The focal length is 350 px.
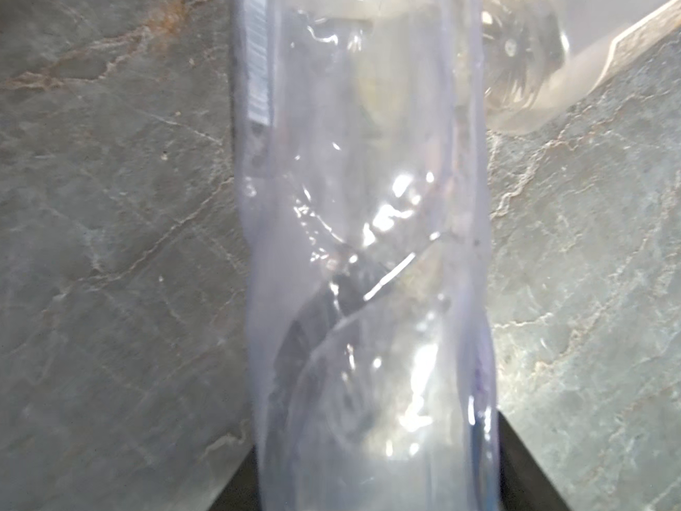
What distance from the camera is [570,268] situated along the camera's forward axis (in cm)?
15.5

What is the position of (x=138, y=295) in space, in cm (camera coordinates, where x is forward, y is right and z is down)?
(12.8, -6.7, 1.2)

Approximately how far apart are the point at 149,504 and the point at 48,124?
4.76 inches

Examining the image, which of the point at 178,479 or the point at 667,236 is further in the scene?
the point at 667,236

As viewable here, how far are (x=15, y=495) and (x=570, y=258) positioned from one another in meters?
0.220

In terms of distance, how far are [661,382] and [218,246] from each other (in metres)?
0.218

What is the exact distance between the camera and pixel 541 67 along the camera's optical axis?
0.099 m

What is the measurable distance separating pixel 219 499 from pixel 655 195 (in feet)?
0.727

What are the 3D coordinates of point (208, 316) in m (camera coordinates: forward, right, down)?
(0.131, -0.045, 0.020)

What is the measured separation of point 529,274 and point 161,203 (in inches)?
5.97

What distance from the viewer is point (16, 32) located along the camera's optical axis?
123 mm

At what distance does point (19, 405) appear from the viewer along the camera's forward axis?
12.3 cm

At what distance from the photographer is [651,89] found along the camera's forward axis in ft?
0.542

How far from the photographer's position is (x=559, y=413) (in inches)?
6.03

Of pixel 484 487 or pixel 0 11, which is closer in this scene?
pixel 484 487

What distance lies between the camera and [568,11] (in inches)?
3.71

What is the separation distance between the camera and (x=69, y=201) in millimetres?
125

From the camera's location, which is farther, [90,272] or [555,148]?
[555,148]

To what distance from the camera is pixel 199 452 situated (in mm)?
131

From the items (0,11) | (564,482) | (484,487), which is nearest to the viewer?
(484,487)

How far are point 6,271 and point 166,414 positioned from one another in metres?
0.064

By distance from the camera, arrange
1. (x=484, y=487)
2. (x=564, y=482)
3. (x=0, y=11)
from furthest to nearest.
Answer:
1. (x=564, y=482)
2. (x=0, y=11)
3. (x=484, y=487)

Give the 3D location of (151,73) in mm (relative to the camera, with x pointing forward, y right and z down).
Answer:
(129, -66, -60)
